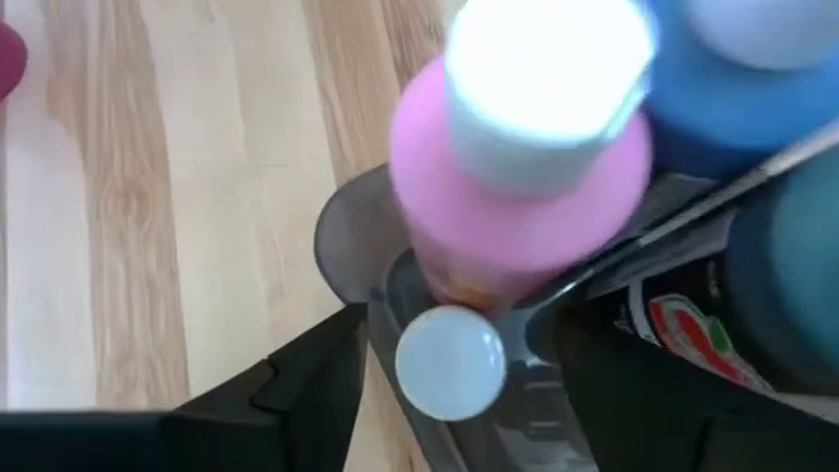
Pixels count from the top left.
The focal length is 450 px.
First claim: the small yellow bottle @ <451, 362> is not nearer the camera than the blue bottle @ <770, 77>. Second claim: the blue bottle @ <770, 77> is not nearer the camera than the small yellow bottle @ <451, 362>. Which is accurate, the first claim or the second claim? the first claim
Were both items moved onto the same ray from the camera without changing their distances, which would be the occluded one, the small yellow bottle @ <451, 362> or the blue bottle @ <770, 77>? the small yellow bottle
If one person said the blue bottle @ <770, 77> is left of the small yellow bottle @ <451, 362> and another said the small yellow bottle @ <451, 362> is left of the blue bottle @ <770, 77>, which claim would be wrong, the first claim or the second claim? the first claim
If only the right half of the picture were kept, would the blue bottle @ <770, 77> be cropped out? no
